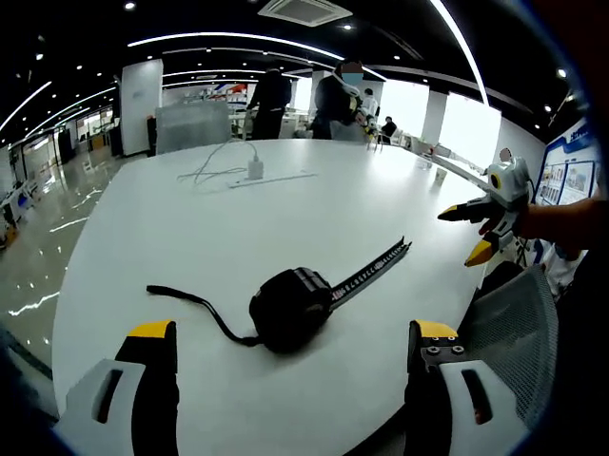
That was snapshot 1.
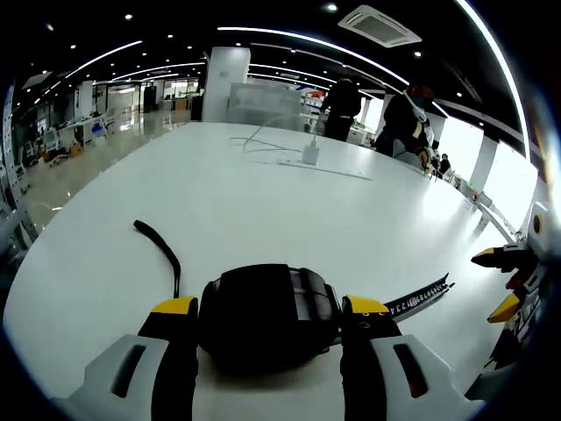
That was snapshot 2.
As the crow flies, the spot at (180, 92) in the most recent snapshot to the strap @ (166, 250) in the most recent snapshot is 632.7 centimeters.
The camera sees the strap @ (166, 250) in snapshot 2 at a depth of 17.3 centimeters.
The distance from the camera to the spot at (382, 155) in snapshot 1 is 119.1 centimeters.
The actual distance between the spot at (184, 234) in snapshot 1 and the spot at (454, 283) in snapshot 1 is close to 53.8 centimeters.
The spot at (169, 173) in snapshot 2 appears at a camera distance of 33.3 centimeters.
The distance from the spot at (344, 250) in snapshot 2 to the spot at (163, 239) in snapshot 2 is 22.9 centimeters.
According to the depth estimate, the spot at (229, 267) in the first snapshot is 29.1 centimeters from the camera.
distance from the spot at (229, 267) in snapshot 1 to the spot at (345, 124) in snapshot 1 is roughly 155.5 centimeters
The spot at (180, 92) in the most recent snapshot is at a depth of 433.3 centimeters.
